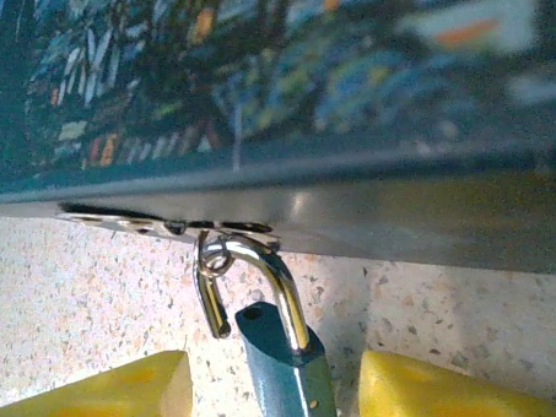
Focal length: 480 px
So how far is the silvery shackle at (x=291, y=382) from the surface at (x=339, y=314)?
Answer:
2.7 cm
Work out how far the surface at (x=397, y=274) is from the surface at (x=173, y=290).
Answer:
8.8 cm
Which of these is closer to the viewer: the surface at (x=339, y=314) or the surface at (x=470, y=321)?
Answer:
the surface at (x=470, y=321)
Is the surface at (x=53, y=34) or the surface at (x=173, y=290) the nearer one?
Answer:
the surface at (x=53, y=34)
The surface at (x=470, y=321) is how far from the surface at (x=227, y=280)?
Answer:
7.6 cm
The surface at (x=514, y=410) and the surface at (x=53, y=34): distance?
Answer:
9.1 cm
